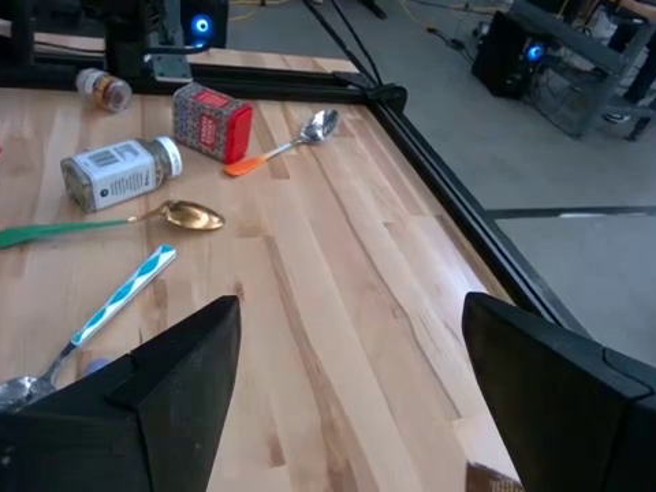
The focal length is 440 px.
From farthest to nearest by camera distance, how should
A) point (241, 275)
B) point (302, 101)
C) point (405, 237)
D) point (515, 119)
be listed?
point (515, 119) > point (302, 101) > point (405, 237) > point (241, 275)

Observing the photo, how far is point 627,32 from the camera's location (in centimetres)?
294.6

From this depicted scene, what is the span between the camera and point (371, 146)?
637mm

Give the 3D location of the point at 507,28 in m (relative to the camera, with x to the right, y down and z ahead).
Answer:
(1.314, -1.595, 3.237)

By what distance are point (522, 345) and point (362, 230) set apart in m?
0.418

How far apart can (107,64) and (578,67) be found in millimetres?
3660

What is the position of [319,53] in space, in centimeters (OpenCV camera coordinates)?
(-6.6, -140.7, 323.7)

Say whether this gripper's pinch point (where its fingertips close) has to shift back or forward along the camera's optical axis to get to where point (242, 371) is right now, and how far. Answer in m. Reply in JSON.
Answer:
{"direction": "forward", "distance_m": 0.235}

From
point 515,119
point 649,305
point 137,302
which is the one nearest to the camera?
point 137,302

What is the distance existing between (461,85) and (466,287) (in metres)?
3.326

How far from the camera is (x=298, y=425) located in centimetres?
32.4

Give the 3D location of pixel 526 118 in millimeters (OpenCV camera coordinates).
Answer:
(1426, -918, 3191)

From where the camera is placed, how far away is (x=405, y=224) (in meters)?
0.521

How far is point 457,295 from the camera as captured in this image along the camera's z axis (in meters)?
0.454

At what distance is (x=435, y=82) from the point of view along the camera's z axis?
3.319m

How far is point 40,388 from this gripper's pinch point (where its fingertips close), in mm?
278

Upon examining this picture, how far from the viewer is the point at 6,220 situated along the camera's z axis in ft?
1.301

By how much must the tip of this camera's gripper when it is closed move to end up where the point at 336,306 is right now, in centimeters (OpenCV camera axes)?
(-0.1, 3.8, 30.1)

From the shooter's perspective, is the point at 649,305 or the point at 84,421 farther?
the point at 649,305

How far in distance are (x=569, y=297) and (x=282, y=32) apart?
279.1 cm

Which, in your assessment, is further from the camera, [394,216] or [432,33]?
[432,33]

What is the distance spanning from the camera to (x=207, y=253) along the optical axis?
422mm

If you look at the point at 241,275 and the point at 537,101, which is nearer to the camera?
the point at 241,275

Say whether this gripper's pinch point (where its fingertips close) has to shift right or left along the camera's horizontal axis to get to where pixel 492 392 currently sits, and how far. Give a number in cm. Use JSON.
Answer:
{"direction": "right", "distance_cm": 2.6}

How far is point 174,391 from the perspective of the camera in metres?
0.068

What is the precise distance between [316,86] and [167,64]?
22.8 cm

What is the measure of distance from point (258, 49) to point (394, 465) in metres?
3.189
